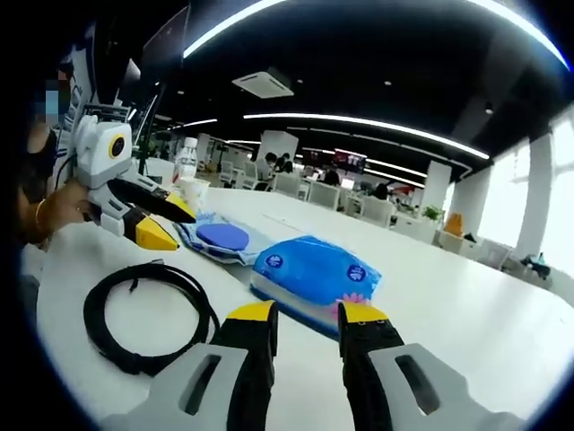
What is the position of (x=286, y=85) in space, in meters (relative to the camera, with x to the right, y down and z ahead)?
(-0.328, -2.486, 2.909)

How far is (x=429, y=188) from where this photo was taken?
4179 mm

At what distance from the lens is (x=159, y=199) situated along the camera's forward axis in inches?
7.13

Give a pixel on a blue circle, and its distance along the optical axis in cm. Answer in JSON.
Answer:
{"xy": [220, 238], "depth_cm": 28.6}

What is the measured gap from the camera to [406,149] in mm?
4393

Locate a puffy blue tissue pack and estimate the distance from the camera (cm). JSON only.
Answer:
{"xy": [309, 269], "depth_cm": 19.1}

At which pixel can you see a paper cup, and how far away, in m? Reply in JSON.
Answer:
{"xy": [194, 190], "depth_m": 0.349}

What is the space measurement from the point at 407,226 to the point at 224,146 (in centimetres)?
483.2

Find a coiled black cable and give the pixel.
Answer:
(148, 314)

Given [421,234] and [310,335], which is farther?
[421,234]

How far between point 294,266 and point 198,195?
11.27 inches

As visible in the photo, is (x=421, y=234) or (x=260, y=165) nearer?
(x=421, y=234)

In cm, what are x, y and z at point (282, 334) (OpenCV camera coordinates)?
(-1.9, 10.4, 15.0)

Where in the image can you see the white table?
[466,296]

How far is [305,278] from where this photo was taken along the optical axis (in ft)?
0.61

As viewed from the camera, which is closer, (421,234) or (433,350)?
(433,350)

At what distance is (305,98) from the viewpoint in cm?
355.3

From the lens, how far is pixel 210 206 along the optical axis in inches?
20.04

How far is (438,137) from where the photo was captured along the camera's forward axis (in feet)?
10.32

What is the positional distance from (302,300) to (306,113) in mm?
4541

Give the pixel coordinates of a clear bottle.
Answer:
(186,157)

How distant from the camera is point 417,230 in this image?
2894mm

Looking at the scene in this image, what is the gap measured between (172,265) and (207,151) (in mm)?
5448
